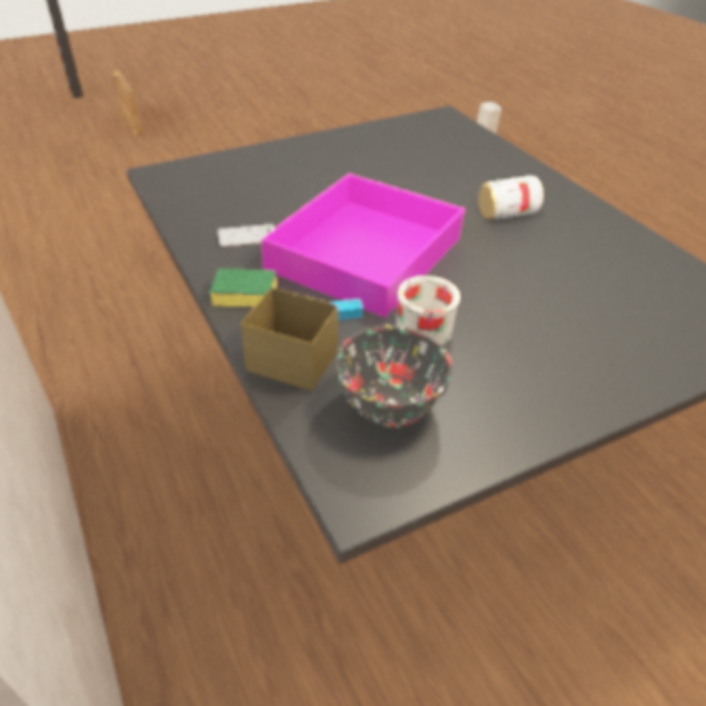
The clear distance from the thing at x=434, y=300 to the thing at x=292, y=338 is 11 centimetres.
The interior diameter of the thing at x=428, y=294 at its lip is 9 centimetres.
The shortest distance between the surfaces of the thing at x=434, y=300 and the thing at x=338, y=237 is 2 centimetres.
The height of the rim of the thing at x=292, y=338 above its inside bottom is 9 centimetres.
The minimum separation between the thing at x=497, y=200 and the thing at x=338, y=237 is 9 centimetres.
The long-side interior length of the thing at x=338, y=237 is 29 centimetres.
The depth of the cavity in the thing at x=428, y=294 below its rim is 7 centimetres.
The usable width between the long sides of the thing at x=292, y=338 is 9 centimetres.
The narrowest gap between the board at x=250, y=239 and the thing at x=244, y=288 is 11 centimetres.
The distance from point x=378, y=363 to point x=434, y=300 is 18 centimetres.
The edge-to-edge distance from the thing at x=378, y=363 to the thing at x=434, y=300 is 6 centimetres.
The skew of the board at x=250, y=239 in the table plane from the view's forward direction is 76°.
